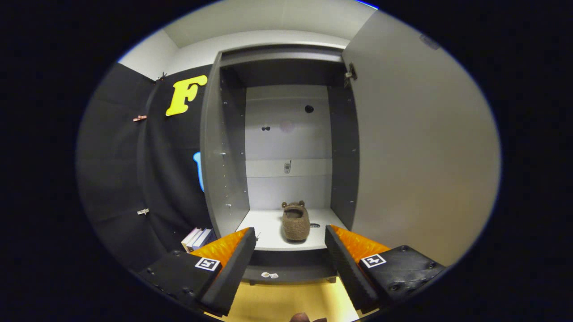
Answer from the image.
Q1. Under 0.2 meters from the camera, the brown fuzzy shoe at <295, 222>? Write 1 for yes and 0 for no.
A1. 0

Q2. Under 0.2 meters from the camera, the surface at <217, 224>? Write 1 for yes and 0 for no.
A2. 0

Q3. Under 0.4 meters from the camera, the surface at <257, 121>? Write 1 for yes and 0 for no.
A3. 0

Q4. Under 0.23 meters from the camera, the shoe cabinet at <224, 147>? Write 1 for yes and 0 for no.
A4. 0

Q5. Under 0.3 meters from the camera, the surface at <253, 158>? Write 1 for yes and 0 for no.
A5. 0

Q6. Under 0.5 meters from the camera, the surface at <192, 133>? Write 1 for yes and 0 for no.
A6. 0

